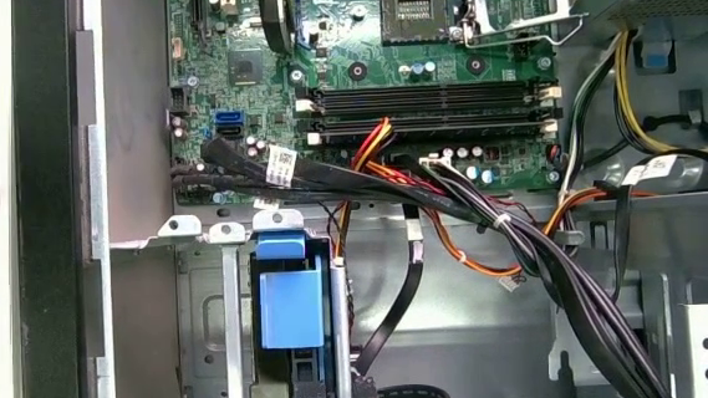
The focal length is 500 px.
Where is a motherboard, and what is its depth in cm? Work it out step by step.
Position in the image: (322, 21)
Edge pixels: (169, 49), (553, 49)
Span in pixels = 553 - 169 = 384 px
Physical span ≈ 24.2 cm
Distance = focal length × physical span / span in pixels = 500 × 24.2 / 384 = 31.5 cm
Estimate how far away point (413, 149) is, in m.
0.308
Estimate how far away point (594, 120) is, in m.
0.314
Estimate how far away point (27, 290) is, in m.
0.155
